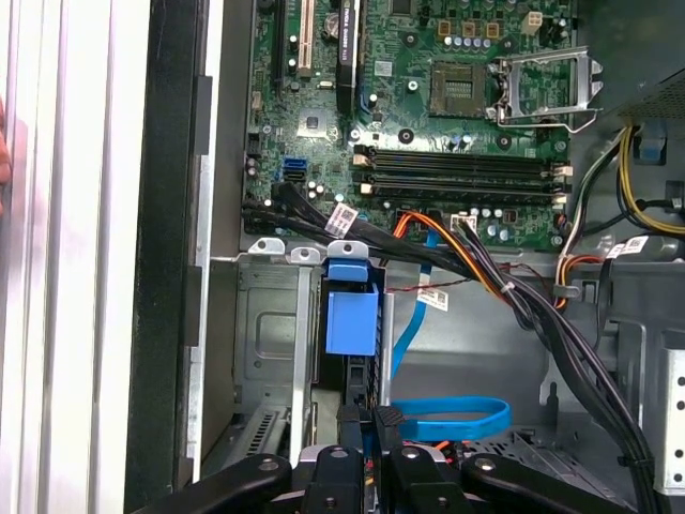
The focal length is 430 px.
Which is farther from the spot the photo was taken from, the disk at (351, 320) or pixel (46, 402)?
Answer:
pixel (46, 402)
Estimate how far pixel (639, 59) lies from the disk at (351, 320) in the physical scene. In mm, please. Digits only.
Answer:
251
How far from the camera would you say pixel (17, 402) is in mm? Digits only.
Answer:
337
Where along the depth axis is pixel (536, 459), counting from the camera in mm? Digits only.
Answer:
291
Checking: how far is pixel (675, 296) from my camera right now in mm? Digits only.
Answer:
216
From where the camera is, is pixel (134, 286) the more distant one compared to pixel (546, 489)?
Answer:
Yes
